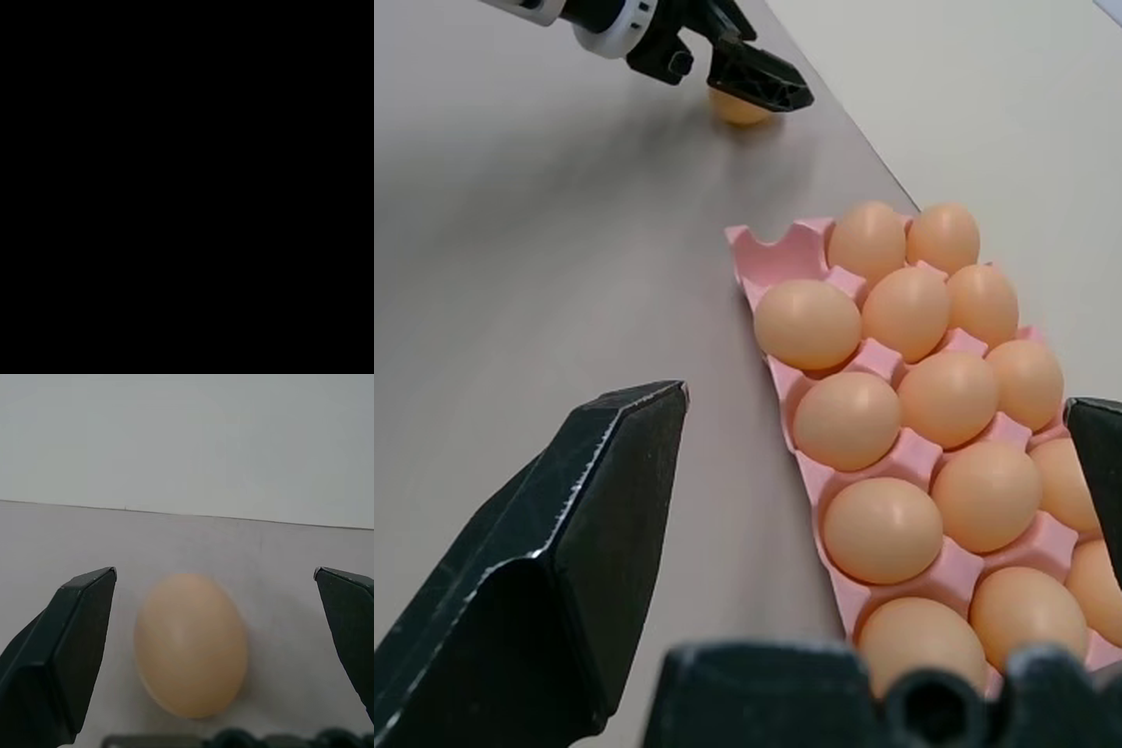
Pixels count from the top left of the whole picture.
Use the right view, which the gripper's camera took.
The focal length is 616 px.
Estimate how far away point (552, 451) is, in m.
0.068
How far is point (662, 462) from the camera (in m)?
0.091
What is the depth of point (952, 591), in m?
0.208
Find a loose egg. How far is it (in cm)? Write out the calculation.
Position in the image: (744, 108)
Endpoints: (711, 102), (761, 122)
Span in the image = sqrt((761 - 711)^2 + (122 - 102)^2) = 54 px
Real span ≈ 3.2 cm
Depth = focal length * real span / span in the image = 616 * 3.2 / 54 = 36.5 cm
